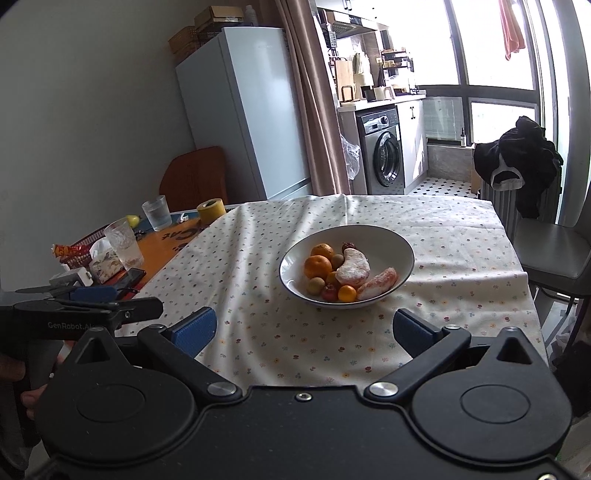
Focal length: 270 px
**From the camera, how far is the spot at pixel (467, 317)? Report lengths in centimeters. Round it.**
31

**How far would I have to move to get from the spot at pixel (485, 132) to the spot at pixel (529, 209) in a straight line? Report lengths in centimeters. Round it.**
180

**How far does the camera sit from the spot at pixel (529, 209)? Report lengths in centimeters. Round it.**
96

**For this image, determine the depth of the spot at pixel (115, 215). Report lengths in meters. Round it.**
1.22

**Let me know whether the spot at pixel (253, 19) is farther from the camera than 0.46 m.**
yep

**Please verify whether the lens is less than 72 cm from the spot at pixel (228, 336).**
yep

